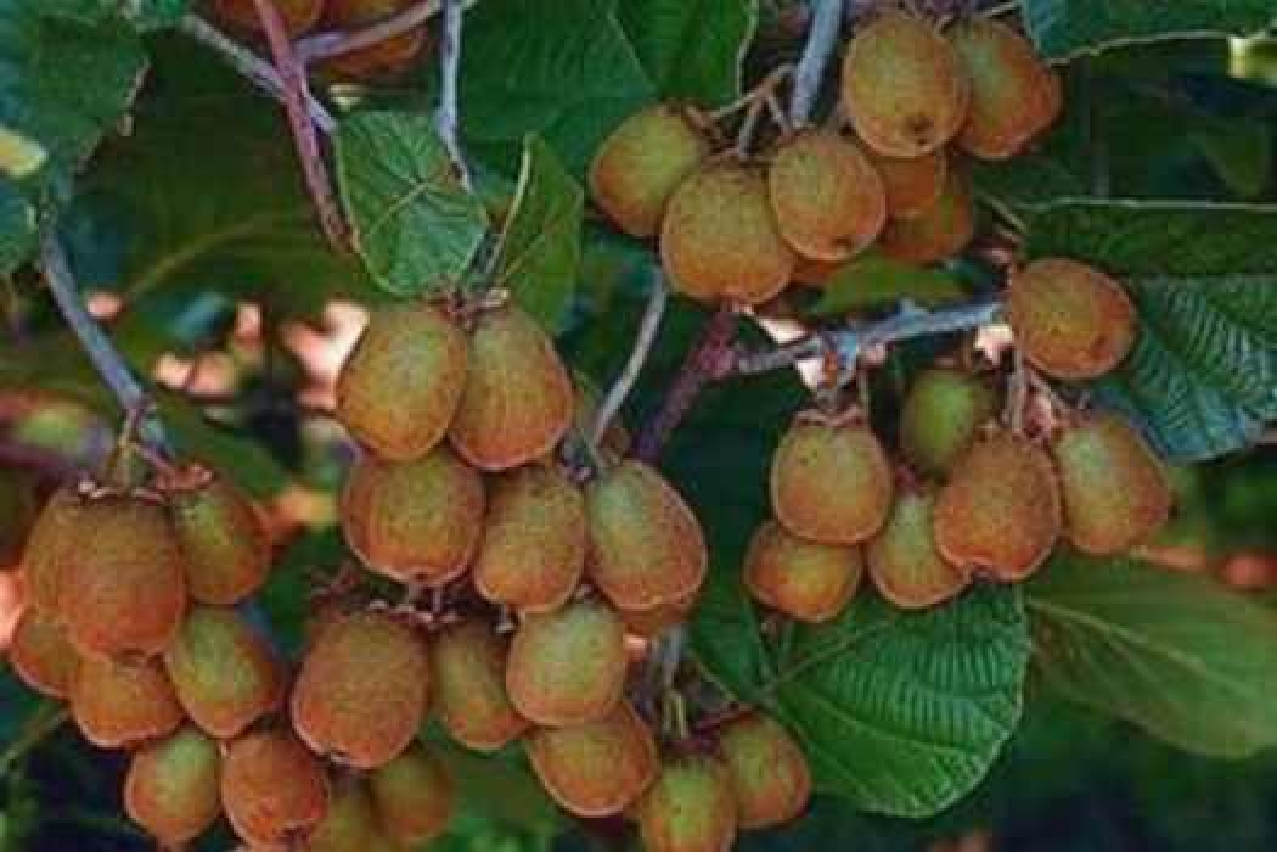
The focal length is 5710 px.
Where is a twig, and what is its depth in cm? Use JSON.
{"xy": [96, 342], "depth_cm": 222.3}
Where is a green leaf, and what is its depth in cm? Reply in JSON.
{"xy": [906, 697], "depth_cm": 242.1}
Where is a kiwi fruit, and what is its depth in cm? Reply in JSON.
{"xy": [512, 393], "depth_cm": 210.0}
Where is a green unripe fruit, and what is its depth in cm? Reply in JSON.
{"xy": [404, 380], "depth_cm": 208.7}
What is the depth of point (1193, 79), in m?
2.813
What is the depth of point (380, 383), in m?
2.094
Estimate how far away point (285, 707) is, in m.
2.259
